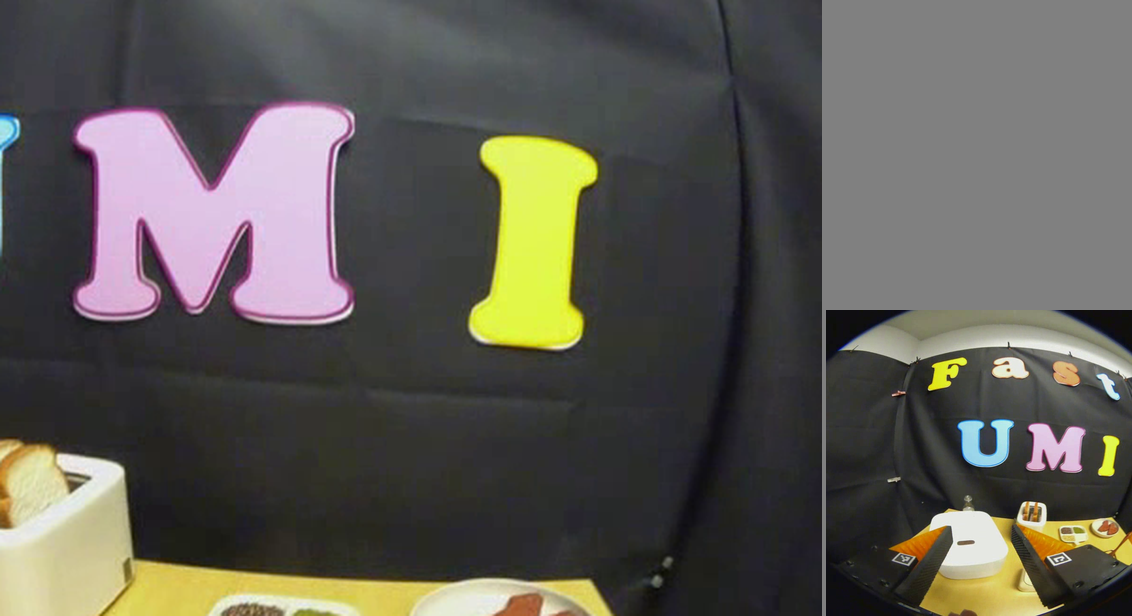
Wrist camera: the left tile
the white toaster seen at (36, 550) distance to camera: 39.2 cm
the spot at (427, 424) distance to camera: 78.8 cm
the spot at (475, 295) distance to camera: 79.5 cm
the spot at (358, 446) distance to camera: 76.9 cm
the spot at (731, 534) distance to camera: 79.3 cm
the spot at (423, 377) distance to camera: 78.4 cm
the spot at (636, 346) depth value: 85.4 cm
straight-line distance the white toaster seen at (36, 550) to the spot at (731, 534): 93.6 cm
